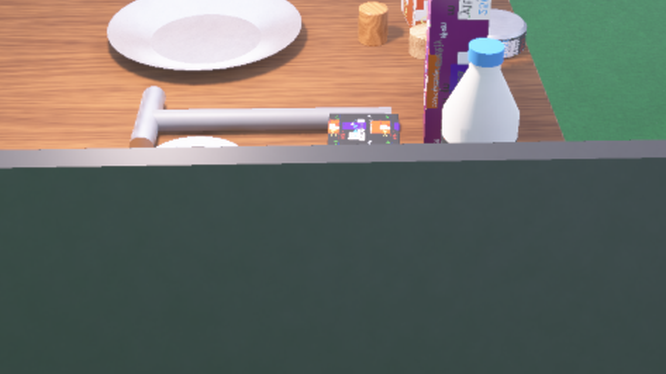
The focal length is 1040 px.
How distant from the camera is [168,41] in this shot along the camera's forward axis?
53.31 inches

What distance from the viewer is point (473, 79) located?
89.0 cm

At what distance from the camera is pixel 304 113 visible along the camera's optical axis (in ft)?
3.82

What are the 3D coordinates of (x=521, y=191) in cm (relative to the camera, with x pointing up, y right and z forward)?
(-0.3, 11.6, 64.7)

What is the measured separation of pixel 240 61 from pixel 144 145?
0.721ft

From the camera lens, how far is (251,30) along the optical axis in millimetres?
1380

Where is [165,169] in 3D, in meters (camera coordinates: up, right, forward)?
(0.011, -0.101, 0.631)

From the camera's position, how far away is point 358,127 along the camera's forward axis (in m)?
1.06

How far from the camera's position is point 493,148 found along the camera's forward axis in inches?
25.36

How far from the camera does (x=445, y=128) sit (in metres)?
0.92

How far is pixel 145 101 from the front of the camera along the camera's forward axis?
46.55 inches

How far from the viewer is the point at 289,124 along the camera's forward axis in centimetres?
116.4

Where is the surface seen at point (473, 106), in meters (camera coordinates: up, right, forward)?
(0.069, 0.120, 0.892)
